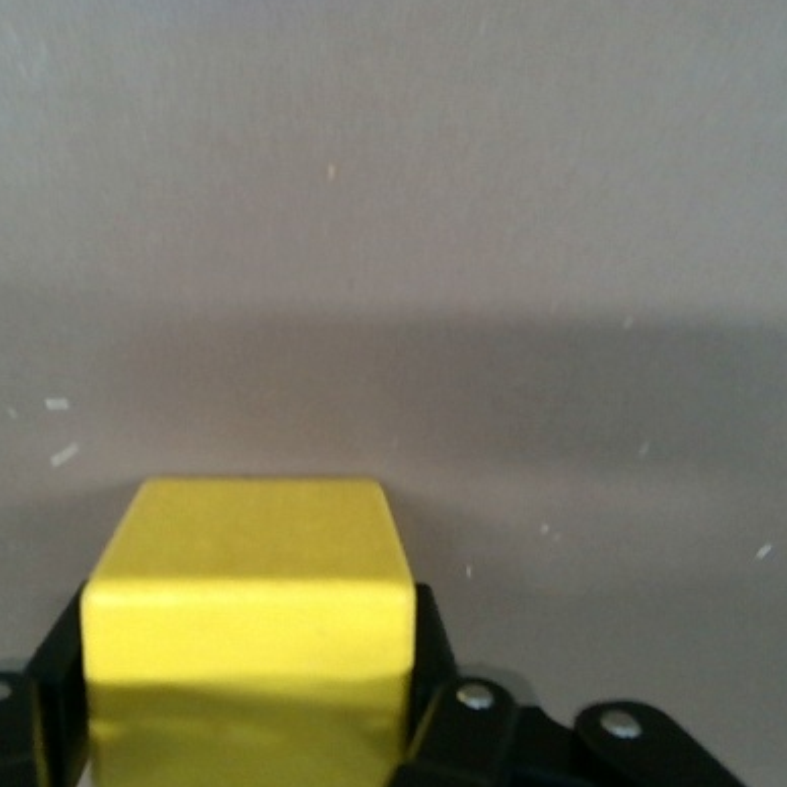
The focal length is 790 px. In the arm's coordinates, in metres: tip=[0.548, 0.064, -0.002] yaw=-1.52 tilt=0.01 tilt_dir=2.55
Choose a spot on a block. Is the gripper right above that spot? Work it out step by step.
Block: pixel (252, 601)
Spot straight below the gripper: (261, 625)
Offset right in the image: about 0.001 m
Offset up in the image: about 0.026 m
Image right, in the arm's axes = (cos(yaw), sin(yaw)) = (cos(-1.52), sin(-1.52)) = (0.051, -0.999)
Image up, in the arm's axes = (-sin(yaw), cos(yaw)) = (0.999, 0.051)
Move = offset right * image right + offset up * image up = 0.001 * (0.051, -0.999) + 0.026 * (0.999, 0.051) = (0.026, 0.000) m
Target = tip + move = (0.548, 0.064) + (0.026, 0.000) = (0.574, 0.064) m
Distance to move = sqrt(0.026^2 + 0.000^2) = 0.026 m
Lined up (within 0.02 m)? 0.026 >= 0.02, so no
